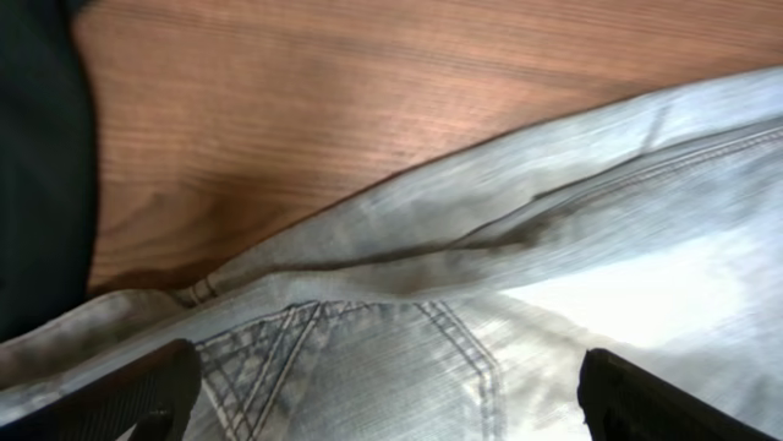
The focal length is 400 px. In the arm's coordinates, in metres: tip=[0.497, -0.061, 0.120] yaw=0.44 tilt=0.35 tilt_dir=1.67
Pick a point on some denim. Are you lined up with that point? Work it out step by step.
Denim: at (400, 324)
Spot straight below the gripper: (364, 254)
Offset right in the image: about 0.020 m
Offset up in the image: about -0.039 m
Image right, in the arm's axes = (cos(yaw), sin(yaw)) = (cos(0.44), sin(0.44)) = (0.905, 0.426)
Image up, in the arm's axes = (-sin(yaw), cos(yaw)) = (-0.426, 0.905)
Move = offset right * image right + offset up * image up = 0.020 * (0.905, 0.426) + (-0.039) * (-0.426, 0.905) = (0.035, -0.027) m
Goal = tip + move = (0.497, -0.061) + (0.035, -0.027) = (0.532, -0.088) m
Length of the move = sqrt(0.035^2 + (-0.027)^2) = 0.044 m
Lined up (within 0.02 m)? 0.044 >= 0.02, so no
